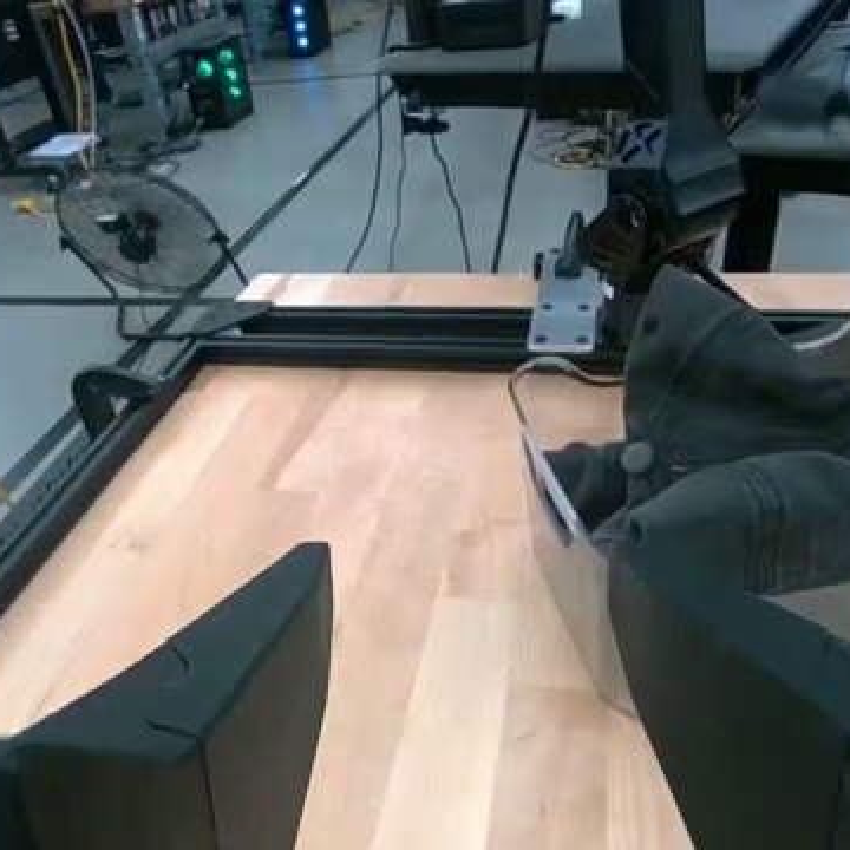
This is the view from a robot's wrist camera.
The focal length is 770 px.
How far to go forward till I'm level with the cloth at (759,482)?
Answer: 17.8 centimeters.
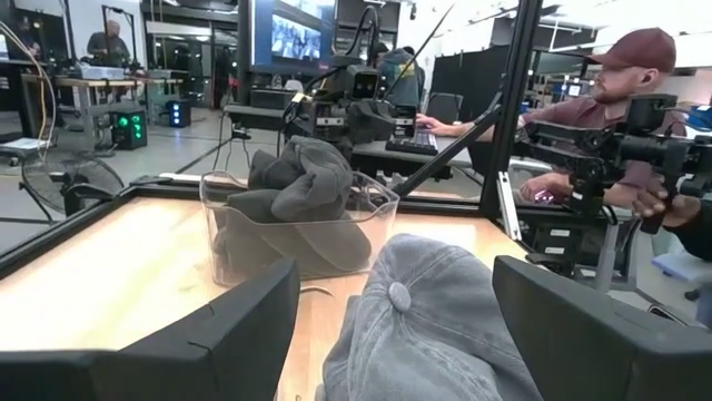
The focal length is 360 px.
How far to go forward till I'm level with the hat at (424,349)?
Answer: 4.0 centimeters.
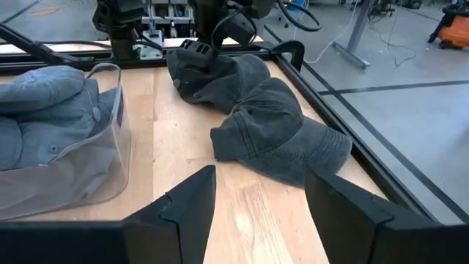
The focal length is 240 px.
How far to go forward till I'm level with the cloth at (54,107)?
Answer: 14.0 centimeters.
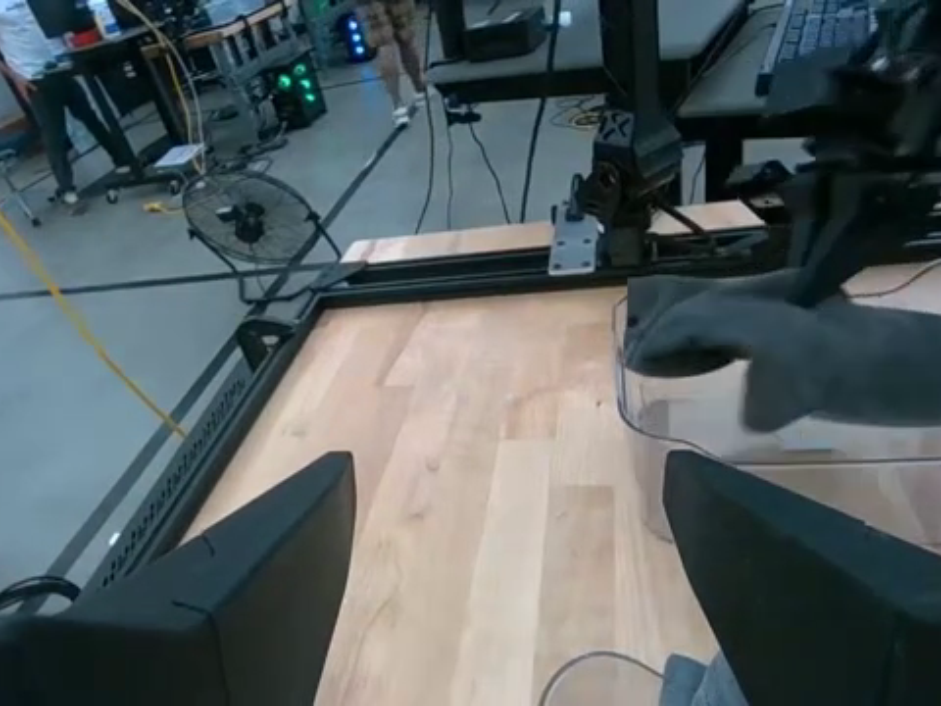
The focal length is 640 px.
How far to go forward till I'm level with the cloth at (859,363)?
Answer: 23.1 centimeters.
